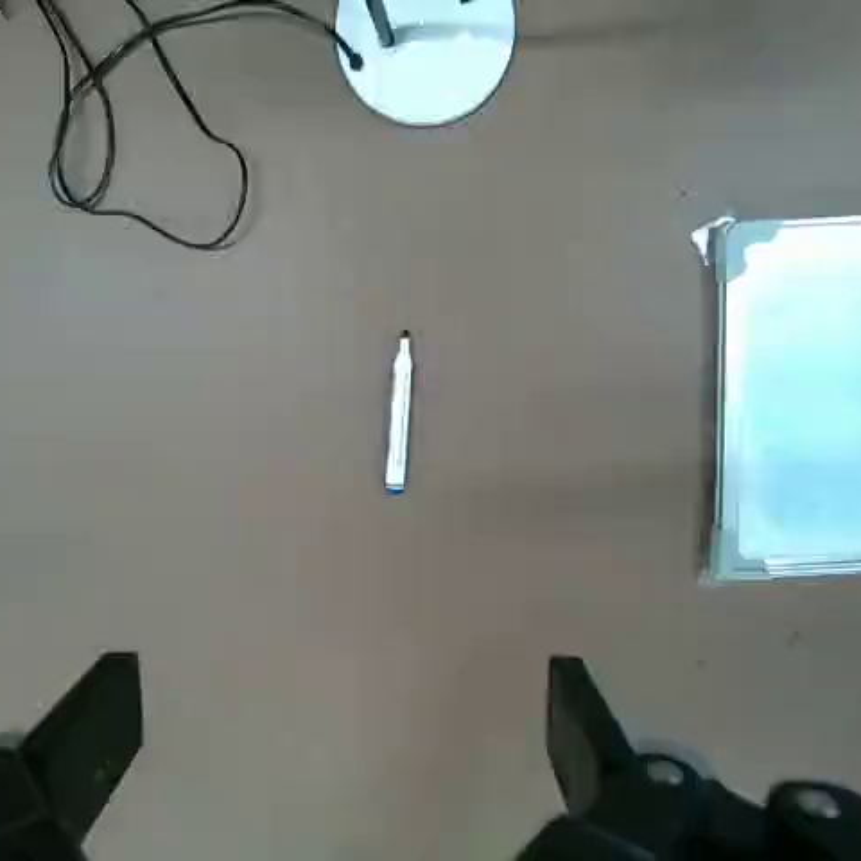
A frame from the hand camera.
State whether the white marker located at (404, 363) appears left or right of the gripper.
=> right
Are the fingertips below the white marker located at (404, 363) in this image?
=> yes
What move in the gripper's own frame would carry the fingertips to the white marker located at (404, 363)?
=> right 0.7 inches, up 2.4 inches, forward 17.2 inches
